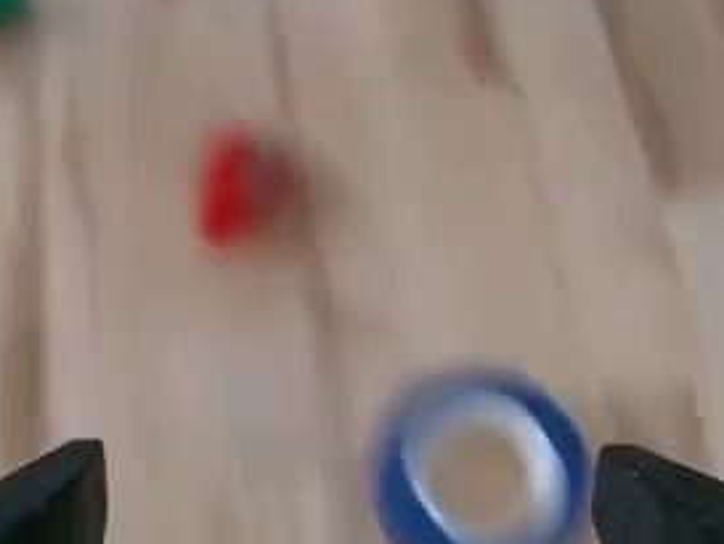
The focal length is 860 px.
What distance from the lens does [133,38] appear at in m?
0.344

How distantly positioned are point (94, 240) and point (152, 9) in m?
0.107

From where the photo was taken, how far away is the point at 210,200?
0.298m

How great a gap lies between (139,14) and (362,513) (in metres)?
0.217

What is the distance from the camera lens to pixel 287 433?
0.907ft

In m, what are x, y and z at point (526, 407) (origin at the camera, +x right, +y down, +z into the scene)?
(0.049, 0.041, 0.261)

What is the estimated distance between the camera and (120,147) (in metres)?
0.320

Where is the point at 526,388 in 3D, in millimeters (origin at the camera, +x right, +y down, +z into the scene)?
(49, 36, 264)

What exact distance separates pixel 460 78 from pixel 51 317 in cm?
18.0

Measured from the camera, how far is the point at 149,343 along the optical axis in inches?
11.28

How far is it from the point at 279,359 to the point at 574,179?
0.427 feet

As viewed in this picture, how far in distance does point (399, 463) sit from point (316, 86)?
0.157 m

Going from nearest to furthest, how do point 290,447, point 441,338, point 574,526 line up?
point 574,526
point 290,447
point 441,338

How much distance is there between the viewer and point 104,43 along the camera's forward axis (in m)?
0.341

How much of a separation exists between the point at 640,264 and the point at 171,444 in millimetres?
176

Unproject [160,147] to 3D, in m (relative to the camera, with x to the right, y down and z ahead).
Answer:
(-0.076, -0.046, 0.322)

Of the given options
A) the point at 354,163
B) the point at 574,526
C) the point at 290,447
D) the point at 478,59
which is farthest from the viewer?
the point at 478,59

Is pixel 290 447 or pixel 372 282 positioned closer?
pixel 290 447

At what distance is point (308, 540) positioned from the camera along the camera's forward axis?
10.31 inches

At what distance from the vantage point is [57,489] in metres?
0.084

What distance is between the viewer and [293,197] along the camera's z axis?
0.317 metres

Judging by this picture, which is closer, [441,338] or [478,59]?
[441,338]
